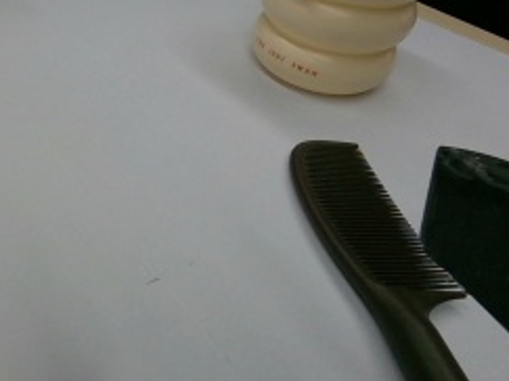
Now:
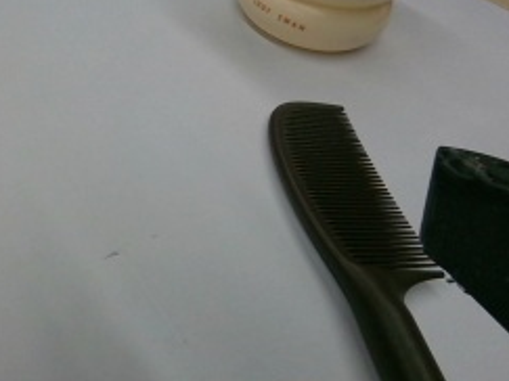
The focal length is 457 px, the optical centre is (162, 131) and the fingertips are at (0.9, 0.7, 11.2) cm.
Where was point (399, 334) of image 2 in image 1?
[426, 346]
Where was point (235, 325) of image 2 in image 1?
[272, 343]
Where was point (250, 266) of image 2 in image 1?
[281, 289]
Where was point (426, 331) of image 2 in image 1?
[451, 344]
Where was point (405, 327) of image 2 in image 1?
[431, 340]
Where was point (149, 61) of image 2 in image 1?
[175, 107]
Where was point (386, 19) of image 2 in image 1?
[391, 64]
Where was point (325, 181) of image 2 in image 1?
[347, 210]
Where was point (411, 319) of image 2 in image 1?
[436, 333]
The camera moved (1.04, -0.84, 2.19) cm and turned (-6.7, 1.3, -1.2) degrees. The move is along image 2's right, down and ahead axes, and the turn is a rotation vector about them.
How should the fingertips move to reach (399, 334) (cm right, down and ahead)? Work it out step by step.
Match in image 1: (426, 346)
Lens distortion: small
Corrected for the turn = (426, 346) rotated by (6.7, -1.3, 1.2) degrees = (397, 287)
Parallax in y = 287 - 334 = -47 px
Pixels from centre = 287 - 131 = 156 px
Depth = (focal length * move down - pixels from centre * move ahead) / parallax = (457 * (-0.84) - 156 * 2.19) / (-47) = (-383.88 - 341.64) / (-47) = -725.52 / (-47) = 15.4 cm
Right of the camera = (x - centre x) * depth / focal length = (399 - 162) * 15.4 / 457 = 8.0 cm
Down from the camera = (y - centre y) * depth / focal length = (334 - 131) * 15.4 / 457 = 6.8 cm
From the fingertips = (right, down, depth) - fingertips = (8.0, 6.8, 15.4) - (0.9, 0.7, 11.2) = (7.1, 6.1, 4.2) cm
Would closing now pinch that exact spot? no
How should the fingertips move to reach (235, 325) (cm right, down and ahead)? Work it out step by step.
Match in image 1: (272, 343)
Lens distortion: small
Corrected for the turn = (272, 343) rotated by (6.7, -1.3, 1.2) degrees = (253, 282)
Parallax in y = 282 - 325 = -43 px
Pixels from centre = 282 - 131 = 151 px
Depth = (focal length * move down - pixels from centre * move ahead) / parallax = (457 * (-0.84) - 151 * 2.19) / (-43) = (-383.88 - 330.69) / (-43) = -714.57 / (-43) = 16.6 cm
Right of the camera = (x - centre x) * depth / focal length = (235 - 162) * 16.6 / 457 = 2.7 cm
Down from the camera = (y - centre y) * depth / focal length = (325 - 131) * 16.6 / 457 = 7.0 cm
From the fingertips = (right, down, depth) - fingertips = (2.7, 7.0, 16.6) - (0.9, 0.7, 11.2) = (1.8, 6.3, 5.4) cm
Would closing now pinch that exact spot? no
